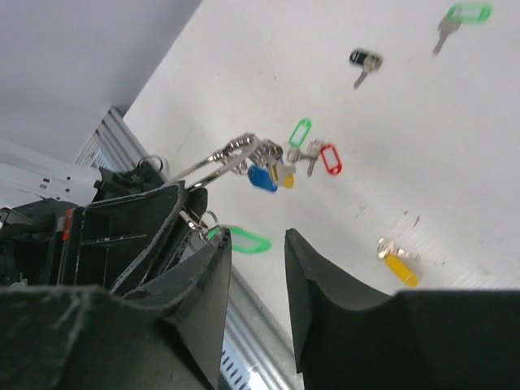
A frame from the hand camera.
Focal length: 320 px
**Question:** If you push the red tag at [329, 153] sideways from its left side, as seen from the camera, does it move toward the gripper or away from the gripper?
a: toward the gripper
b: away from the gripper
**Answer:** b

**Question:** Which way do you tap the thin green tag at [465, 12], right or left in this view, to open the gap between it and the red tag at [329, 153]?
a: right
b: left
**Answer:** a

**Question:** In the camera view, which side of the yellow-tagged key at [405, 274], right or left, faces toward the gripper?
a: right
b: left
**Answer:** b

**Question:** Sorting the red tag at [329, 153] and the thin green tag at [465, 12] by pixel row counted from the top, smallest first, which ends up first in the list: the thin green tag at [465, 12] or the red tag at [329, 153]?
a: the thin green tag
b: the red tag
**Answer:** a

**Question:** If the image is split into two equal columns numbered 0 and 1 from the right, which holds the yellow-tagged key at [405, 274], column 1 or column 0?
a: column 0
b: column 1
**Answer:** a

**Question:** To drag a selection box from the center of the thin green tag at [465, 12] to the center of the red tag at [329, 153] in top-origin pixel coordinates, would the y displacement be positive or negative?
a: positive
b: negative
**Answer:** a

